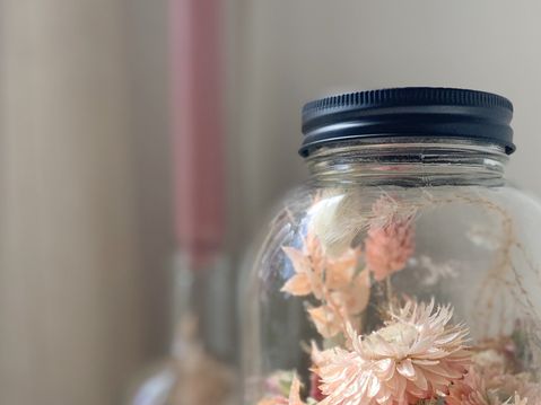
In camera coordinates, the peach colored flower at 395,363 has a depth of 528 millimetres.
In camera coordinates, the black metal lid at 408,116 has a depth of 535 millimetres.
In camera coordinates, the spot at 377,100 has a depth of 536 millimetres.
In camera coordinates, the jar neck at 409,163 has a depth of 554 millimetres.
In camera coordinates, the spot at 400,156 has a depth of 553 millimetres.
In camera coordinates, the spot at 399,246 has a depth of 580 millimetres.
